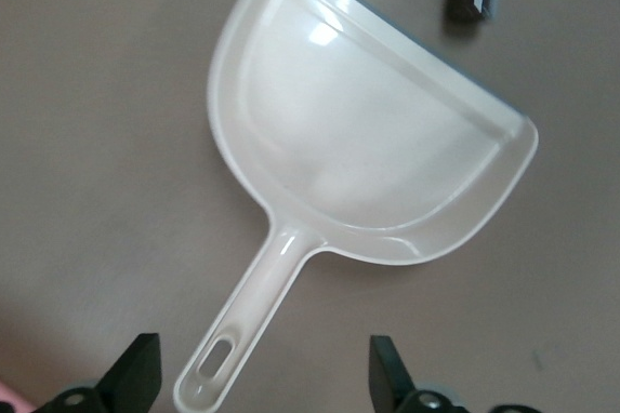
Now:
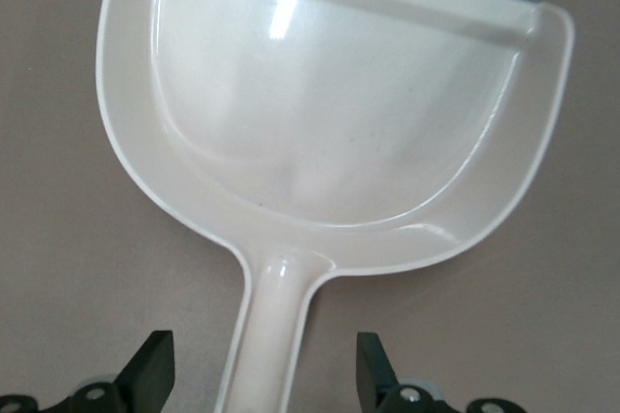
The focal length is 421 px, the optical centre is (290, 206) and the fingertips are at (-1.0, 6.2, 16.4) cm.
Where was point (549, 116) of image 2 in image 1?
[502, 196]
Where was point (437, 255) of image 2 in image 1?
[402, 260]
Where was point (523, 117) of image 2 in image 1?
[485, 190]
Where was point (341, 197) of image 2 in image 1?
[346, 201]
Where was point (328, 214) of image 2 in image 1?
[332, 210]
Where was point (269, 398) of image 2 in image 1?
[257, 316]
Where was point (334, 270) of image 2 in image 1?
[328, 247]
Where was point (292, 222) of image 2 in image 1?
[305, 206]
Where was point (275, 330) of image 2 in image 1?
[276, 273]
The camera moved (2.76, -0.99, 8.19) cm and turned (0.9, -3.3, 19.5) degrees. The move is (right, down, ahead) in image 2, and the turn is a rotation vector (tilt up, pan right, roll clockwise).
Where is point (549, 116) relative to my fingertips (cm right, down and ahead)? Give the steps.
In image 1: (502, 196)
Lens distortion: small
Corrected for the turn = (502, 196) rotated by (-0.9, 3.3, -19.5) degrees = (517, 126)
Parallax in x = 517 - 549 = -32 px
Pixels from centre = 517 - 290 = 227 px
Depth = (focal length × move right - pixels from centre × move ahead) / parallax = (421 × 2.76 - 227 × 8.19) / (-32) = (1161.96 - 1859.13) / (-32) = -697.17 / (-32) = 21.8 cm
Right of the camera ≈ 13.5 cm
Down from the camera ≈ -4.8 cm
From the fingertips = (right, down, depth) - fingertips = (13.5, -4.8, 21.8) - (-1.0, 6.2, 16.4) = (14.5, -11.0, 5.4) cm
If I closed now, would that point be between the fingertips? no
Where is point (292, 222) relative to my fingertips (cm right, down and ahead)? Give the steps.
In image 1: (305, 206)
Lens distortion: small
Corrected for the turn = (305, 206) rotated by (-0.9, 3.3, -19.5) degrees = (329, 203)
Parallax in x = 329 - 292 = 37 px
Pixels from centre = 329 - 290 = 39 px
Depth = (focal length × move right - pixels from centre × move ahead) / parallax = (421 × 2.76 - 39 × 8.19) / 37 = (1161.96 - 319.41) / 37 = 842.55 / 37 = 22.8 cm
Right of the camera = (x - centre x) × depth / focal length = (292 - 290) × 22.8 / 421 = 0.1 cm
Down from the camera = (y - centre y) × depth / focal length = (222 - 206) × 22.8 / 421 = 0.9 cm
From the fingertips = (right, down, depth) - fingertips = (0.1, 0.9, 22.8) - (-1.0, 6.2, 16.4) = (1.1, -5.3, 6.4) cm
If I closed now, would that point be between the fingertips? no
